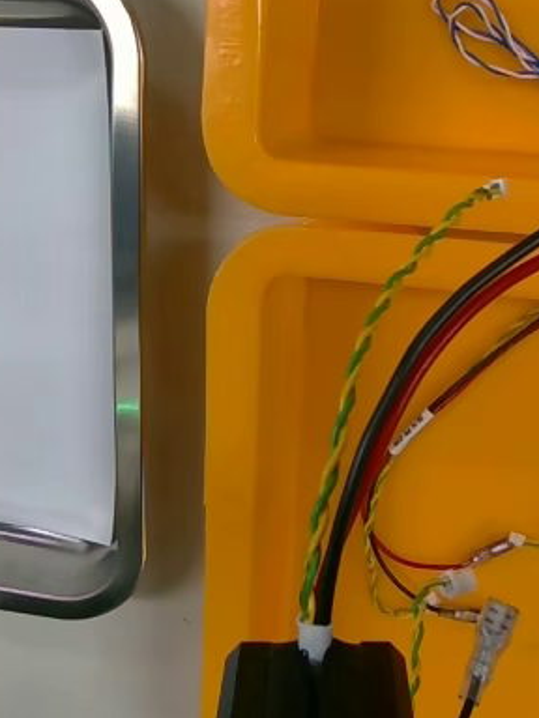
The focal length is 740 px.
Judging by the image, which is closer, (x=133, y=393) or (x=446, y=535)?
(x=133, y=393)

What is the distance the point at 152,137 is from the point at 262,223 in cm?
5.3

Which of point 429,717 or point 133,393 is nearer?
point 133,393

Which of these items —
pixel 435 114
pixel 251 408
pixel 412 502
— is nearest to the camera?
pixel 251 408

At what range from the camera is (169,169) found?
11.07 inches

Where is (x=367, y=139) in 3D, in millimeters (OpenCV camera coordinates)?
(35, -79, 259)

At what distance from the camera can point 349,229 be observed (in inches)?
8.17

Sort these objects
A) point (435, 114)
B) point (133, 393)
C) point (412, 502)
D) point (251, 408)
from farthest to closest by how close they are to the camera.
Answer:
1. point (412, 502)
2. point (133, 393)
3. point (435, 114)
4. point (251, 408)

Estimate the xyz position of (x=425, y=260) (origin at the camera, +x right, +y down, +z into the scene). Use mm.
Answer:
(44, -28, 204)

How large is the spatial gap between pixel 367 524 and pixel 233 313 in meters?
0.119

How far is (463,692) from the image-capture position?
0.316 meters

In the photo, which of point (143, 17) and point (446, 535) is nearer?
point (143, 17)

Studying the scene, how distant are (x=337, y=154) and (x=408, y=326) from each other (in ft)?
0.248

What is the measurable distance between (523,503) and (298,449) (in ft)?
0.298

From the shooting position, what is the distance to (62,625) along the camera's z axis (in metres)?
0.361

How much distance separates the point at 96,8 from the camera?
235 mm

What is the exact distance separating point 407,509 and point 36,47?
0.229 meters

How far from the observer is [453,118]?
0.821 ft

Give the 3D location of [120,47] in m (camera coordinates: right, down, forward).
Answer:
(-0.049, -0.102, 0.238)

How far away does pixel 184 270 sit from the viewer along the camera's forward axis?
0.293 m

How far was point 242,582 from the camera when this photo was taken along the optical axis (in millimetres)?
251

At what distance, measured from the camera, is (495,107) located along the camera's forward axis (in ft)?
0.807

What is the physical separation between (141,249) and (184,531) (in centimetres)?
13.4
